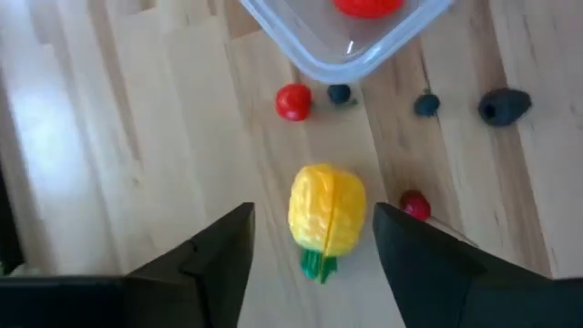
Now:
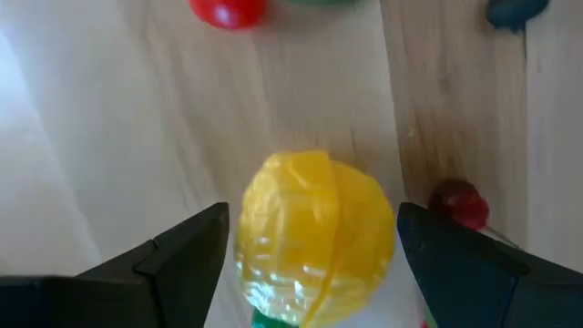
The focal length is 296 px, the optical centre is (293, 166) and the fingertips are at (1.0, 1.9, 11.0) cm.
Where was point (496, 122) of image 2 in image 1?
[433, 162]
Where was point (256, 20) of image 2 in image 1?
[305, 117]
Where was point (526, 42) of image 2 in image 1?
[438, 121]
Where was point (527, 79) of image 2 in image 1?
[444, 139]
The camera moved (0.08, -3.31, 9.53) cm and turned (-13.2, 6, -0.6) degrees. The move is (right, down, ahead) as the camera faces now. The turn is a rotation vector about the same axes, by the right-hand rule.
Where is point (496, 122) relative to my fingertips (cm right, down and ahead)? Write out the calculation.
Match in image 1: (433, 162)
Lens distortion: small
Without the rotation = (433, 162) rotated by (13.2, -6, 0.6) degrees = (400, 95)
Shift in x = 400 - 496 = -96 px
Pixels from centre = 400 - 293 = 107 px
Depth = (focal length * move right - pixels from centre * move ahead) / shift = (296 * 0.08 - 107 * 9.53) / (-96) = (23.68 - 1019.71) / (-96) = -996.03 / (-96) = 10.4 cm
Right of the camera = (x - centre x) * depth / focal length = (496 - 293) * 10.4 / 296 = 7.1 cm
Down from the camera = (y - centre y) * depth / focal length = (122 - 166) * 10.4 / 296 = -1.5 cm
From the fingertips = (right, down, depth) - fingertips = (7.1, -1.5, 10.4) - (1.0, 1.9, 11.0) = (6.1, -3.4, -0.6) cm
If I closed now, would that point be between the fingertips? no
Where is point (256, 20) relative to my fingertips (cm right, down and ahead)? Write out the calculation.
Match in image 1: (305, 117)
Lens distortion: small, but the parallax is too slight for a reliable depth
Depth by eye ~ 9.2 cm
Right of the camera = (x - centre x) * depth / focal length = (256 - 293) * 9.2 / 296 = -1.1 cm
Down from the camera = (y - centre y) * depth / focal length = (20 - 166) * 9.2 / 296 = -4.5 cm
From the fingertips = (right, down, depth) - fingertips = (-1.1, -4.5, 9.2) - (1.0, 1.9, 11.0) = (-2.1, -6.4, -1.8) cm
If I closed now, would that point be between the fingertips? no
